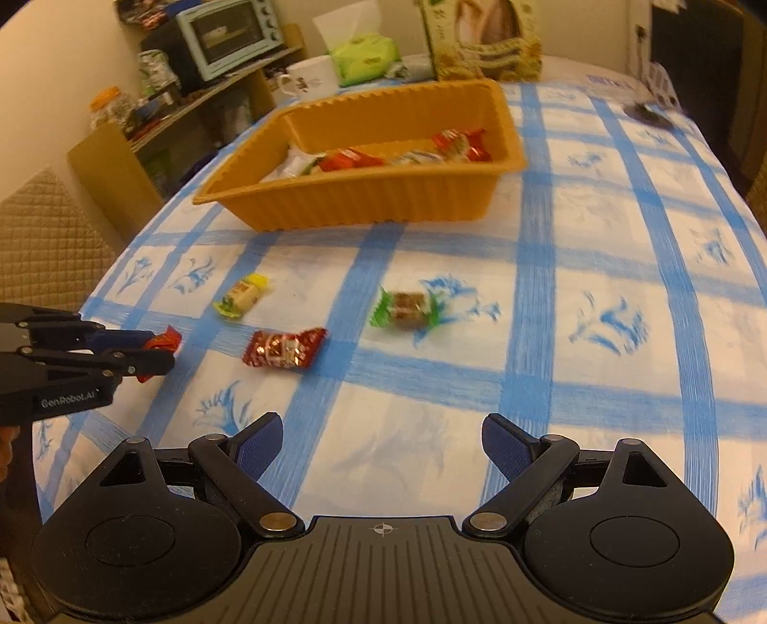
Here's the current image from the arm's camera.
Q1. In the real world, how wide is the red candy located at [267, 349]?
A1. 22 mm

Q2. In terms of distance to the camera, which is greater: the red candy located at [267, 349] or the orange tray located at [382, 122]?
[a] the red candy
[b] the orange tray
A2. b

